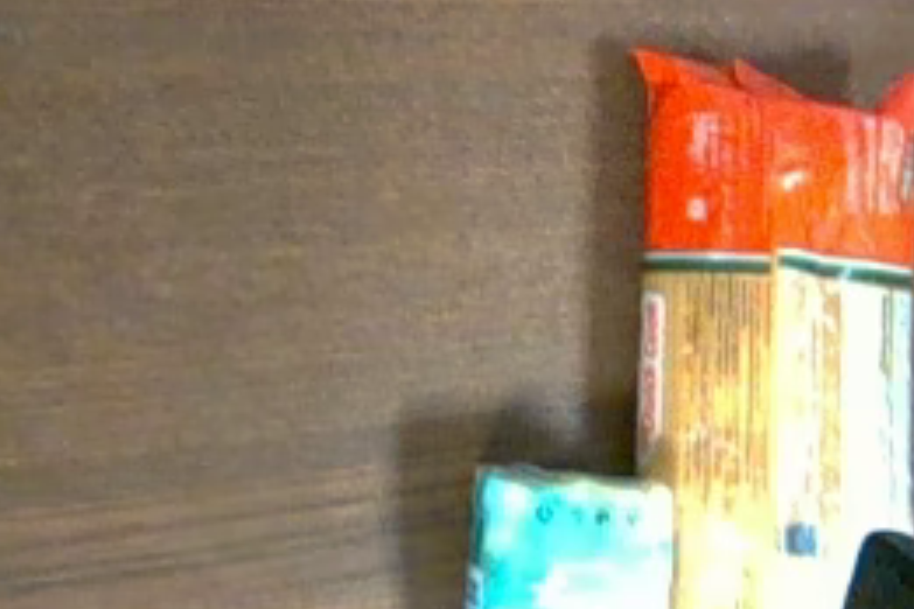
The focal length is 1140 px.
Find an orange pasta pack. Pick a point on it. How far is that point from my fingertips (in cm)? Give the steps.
Where the fingertips would meet: at (281, 604), depth ≈ 9.5 cm
Orange pasta pack: at (782, 169), depth ≈ 33.3 cm
Ahead = object depth - fingertip depth = 33.3 - 9.5 = 23.8 cm
Right of the fingertips ≈ 14.5 cm
Down from the fingertips ≈ -4.3 cm
Distance = √(ahead² + right² + down²) = √(23.8² + 14.5² + (-4.3)²) = 28.2 cm
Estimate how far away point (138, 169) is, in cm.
33.4
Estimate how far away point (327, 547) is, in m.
0.332
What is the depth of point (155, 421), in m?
0.327
